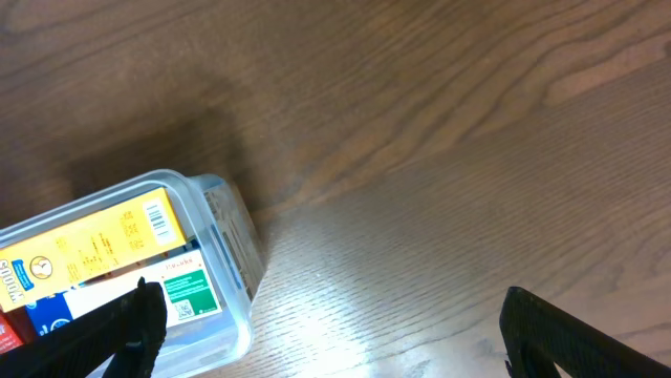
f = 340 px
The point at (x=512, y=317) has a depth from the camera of 9.1 centimetres.
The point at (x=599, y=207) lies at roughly 30.0 centimetres from the camera.
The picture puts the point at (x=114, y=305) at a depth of 7.7 centimetres.
